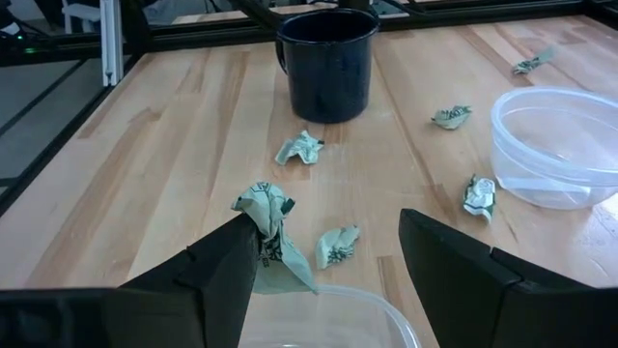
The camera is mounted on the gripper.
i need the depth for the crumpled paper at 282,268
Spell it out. Eleven centimetres
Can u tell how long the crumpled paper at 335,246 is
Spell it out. Three centimetres
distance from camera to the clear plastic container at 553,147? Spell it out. Twenty-eight centimetres
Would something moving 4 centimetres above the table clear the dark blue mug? No
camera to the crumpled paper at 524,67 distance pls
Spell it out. Thirty-eight centimetres
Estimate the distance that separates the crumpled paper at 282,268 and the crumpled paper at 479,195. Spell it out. Nineteen centimetres
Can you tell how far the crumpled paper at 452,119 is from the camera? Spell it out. Thirty-one centimetres
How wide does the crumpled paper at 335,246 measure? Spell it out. Two centimetres
